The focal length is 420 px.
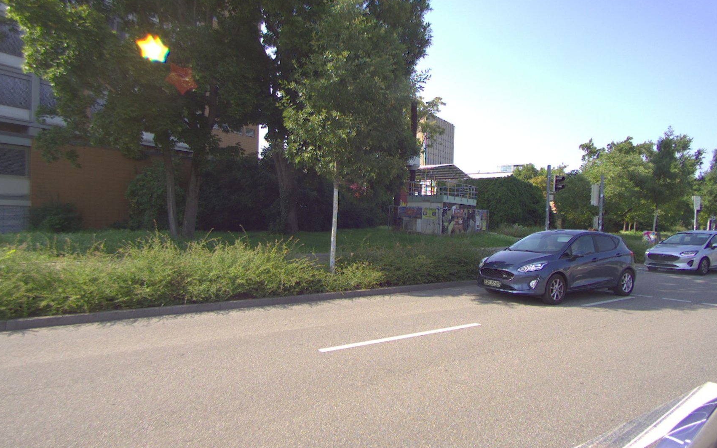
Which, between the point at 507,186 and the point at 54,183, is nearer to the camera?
the point at 54,183

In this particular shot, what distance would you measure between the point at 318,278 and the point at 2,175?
1976 centimetres

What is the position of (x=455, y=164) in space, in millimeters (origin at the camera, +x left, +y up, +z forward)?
(-16327, 9637, 71409)

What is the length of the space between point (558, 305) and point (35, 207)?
23072 mm

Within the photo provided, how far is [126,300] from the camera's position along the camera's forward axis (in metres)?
6.72

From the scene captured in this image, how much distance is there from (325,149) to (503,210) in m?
38.8

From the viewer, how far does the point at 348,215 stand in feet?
107

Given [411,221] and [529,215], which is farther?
[529,215]

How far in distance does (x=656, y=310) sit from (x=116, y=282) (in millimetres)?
9351

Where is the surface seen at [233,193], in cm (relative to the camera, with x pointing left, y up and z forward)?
(820, 194, 2702)

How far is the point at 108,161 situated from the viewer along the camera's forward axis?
23.1m

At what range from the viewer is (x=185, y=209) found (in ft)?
54.1

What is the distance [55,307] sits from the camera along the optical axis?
6.19m

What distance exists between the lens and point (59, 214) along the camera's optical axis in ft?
65.2

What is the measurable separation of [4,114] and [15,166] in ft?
44.3

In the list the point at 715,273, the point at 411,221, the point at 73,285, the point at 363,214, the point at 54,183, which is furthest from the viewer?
the point at 363,214

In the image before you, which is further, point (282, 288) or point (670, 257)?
point (670, 257)

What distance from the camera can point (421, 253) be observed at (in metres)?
10.9

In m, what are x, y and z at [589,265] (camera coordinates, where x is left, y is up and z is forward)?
(-4.80, -0.84, 8.87)

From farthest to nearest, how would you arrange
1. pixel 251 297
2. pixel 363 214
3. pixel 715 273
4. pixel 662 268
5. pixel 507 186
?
pixel 507 186 → pixel 363 214 → pixel 662 268 → pixel 715 273 → pixel 251 297

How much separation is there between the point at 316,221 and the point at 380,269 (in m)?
18.1

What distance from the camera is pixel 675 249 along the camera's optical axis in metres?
14.6

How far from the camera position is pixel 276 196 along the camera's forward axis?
25.9 m
